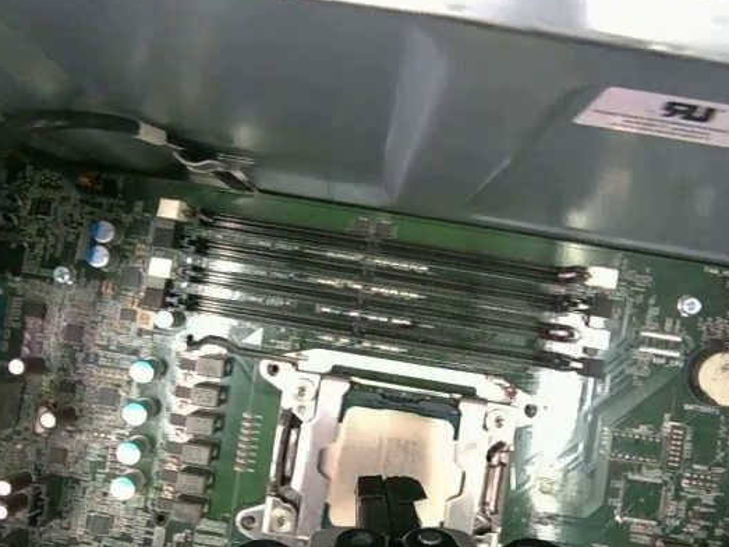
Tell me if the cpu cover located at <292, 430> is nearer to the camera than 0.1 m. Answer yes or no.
no
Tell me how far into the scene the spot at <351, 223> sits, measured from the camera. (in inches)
I'd say 8.0 in.
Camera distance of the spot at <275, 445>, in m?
0.193 m or so.
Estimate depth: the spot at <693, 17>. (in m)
Its depth is about 0.056 m.
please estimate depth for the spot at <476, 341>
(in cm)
Close to 20.1 cm.
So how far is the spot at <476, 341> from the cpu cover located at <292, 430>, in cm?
About 7.3 cm, straight-line.
